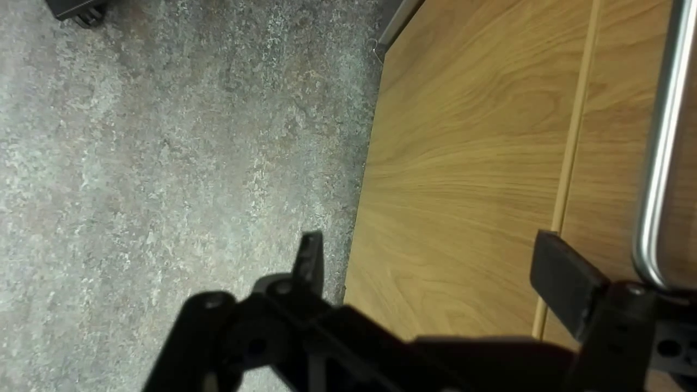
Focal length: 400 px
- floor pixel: x=191, y=163
